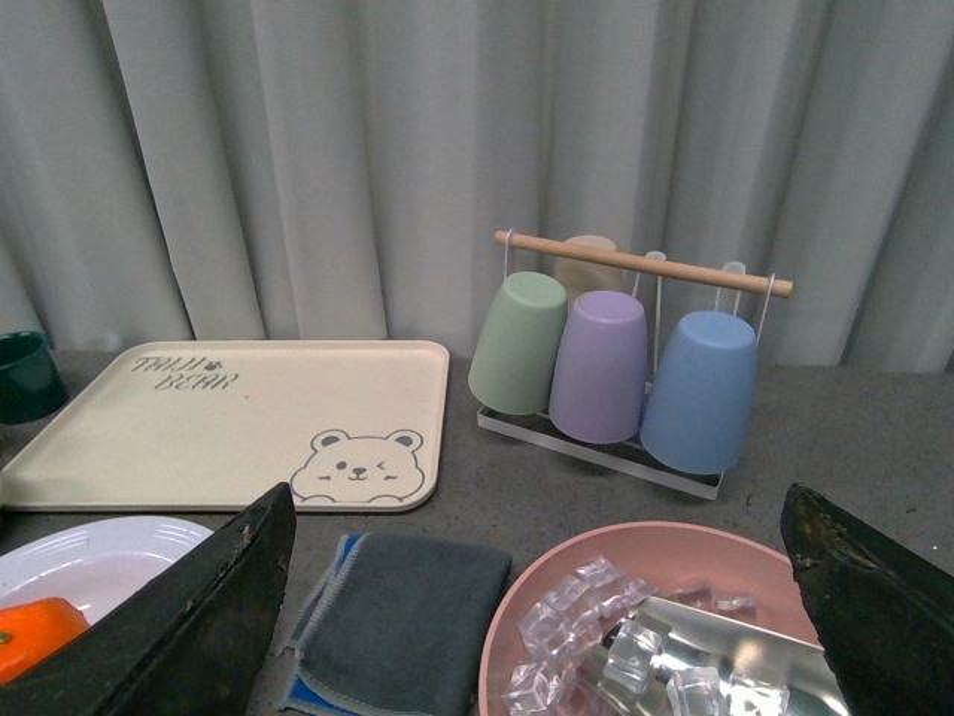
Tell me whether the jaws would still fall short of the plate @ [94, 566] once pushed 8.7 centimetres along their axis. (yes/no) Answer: yes
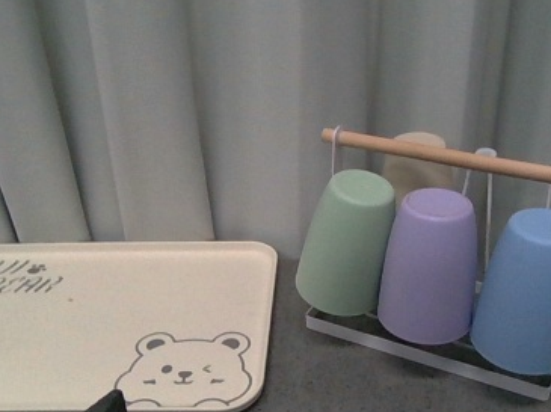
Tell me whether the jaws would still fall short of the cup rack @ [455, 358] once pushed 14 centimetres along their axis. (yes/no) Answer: yes
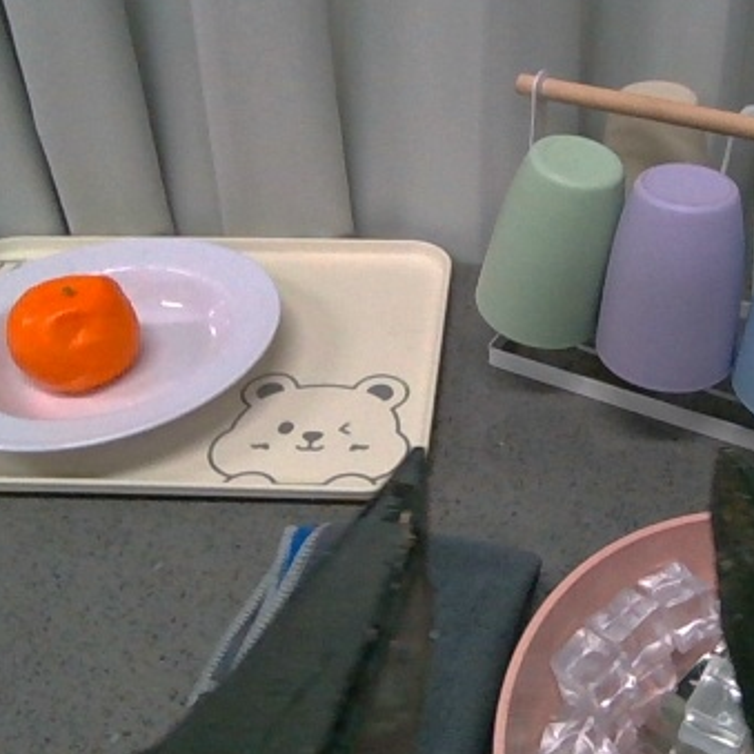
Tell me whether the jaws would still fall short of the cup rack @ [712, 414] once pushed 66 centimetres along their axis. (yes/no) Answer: no
